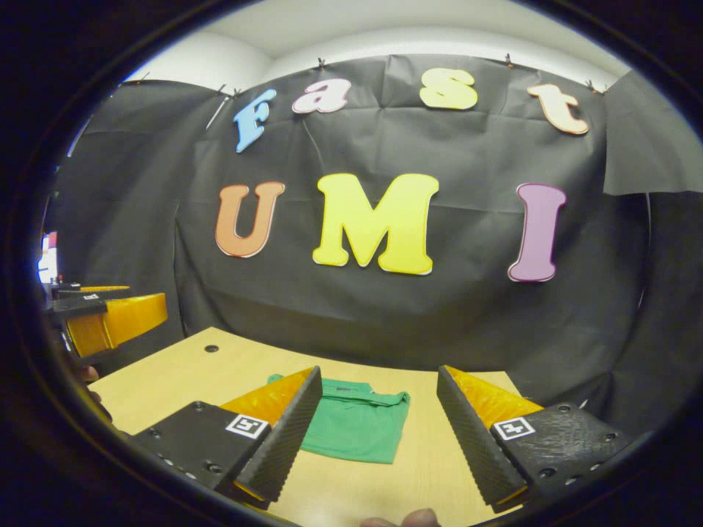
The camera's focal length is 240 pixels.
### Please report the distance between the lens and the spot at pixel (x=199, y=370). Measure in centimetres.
51.7 cm.

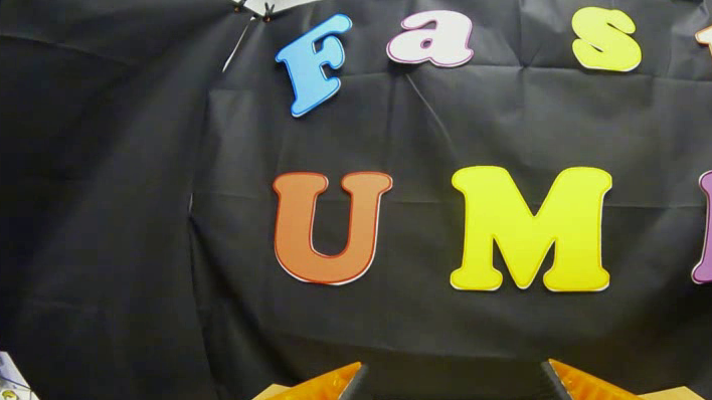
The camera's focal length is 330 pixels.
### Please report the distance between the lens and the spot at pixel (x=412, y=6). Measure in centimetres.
72.4 cm.

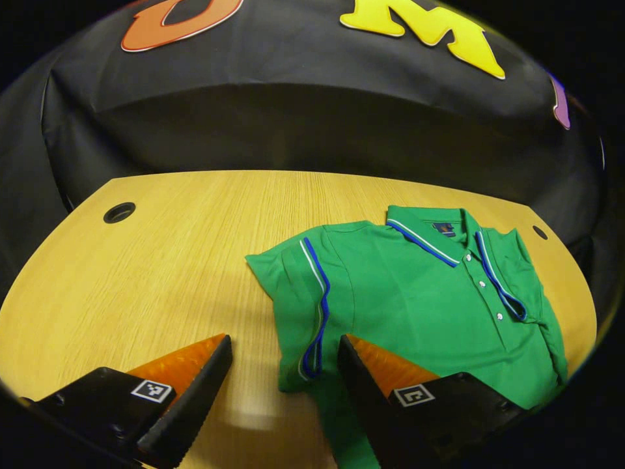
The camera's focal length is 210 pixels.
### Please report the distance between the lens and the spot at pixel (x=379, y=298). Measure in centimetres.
16.4 cm.

